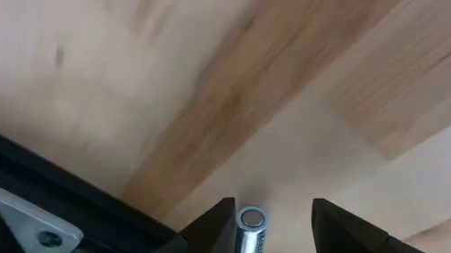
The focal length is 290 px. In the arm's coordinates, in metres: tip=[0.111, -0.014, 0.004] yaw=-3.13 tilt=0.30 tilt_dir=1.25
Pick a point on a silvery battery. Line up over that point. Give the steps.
Silvery battery: pixel (251, 216)
Going straight down, the gripper lands at: (275, 185)
Offset right in the image: about -0.010 m
Offset up in the image: about -0.017 m
Image right, in the arm's axes = (cos(yaw), sin(yaw)) = (cos(-3.13), sin(-3.13)) = (-1.000, -0.012)
Image up, in the arm's axes = (-sin(yaw), cos(yaw)) = (0.012, -1.000)
Move = offset right * image right + offset up * image up = -0.010 * (-1.000, -0.012) + (-0.017) * (0.012, -1.000) = (0.010, 0.017) m
Goal = tip + move = (0.111, -0.014) + (0.010, 0.017) = (0.121, 0.003) m
Length of the move = sqrt(0.010^2 + 0.017^2) = 0.01972 m
Already lined up (within 0.02 m)? 0.01972 < 0.02, so yes
